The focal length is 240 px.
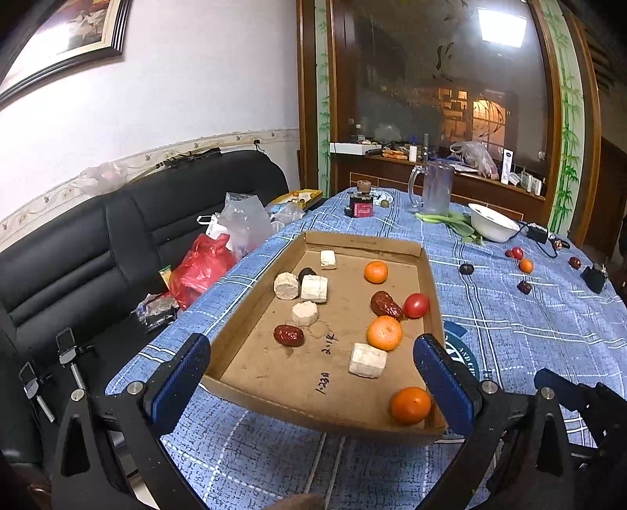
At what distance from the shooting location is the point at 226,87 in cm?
110.1

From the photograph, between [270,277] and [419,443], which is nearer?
[419,443]

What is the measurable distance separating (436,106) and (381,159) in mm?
461

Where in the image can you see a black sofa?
(98,243)

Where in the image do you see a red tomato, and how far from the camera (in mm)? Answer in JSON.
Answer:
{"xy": [416, 305], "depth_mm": 260}

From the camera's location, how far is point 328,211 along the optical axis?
0.574 metres

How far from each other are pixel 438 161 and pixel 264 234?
3.064ft

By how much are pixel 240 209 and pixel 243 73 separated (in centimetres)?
110.4

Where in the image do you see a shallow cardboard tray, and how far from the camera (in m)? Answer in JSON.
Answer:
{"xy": [365, 240], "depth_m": 0.388}

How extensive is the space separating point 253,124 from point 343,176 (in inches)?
27.52

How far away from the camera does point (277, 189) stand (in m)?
1.363

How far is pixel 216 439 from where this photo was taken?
0.462 feet

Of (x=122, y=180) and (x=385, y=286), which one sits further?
(x=122, y=180)

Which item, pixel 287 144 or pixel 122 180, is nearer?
pixel 122 180

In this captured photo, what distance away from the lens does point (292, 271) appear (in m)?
0.367

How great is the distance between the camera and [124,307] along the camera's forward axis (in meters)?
0.726

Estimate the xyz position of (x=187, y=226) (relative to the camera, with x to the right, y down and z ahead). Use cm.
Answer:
(-55.4, -16.5, 96.2)

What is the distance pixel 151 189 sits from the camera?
0.851 m

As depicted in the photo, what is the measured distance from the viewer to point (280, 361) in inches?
8.78

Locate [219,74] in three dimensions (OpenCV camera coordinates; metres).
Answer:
(-0.554, -1.123, 1.021)
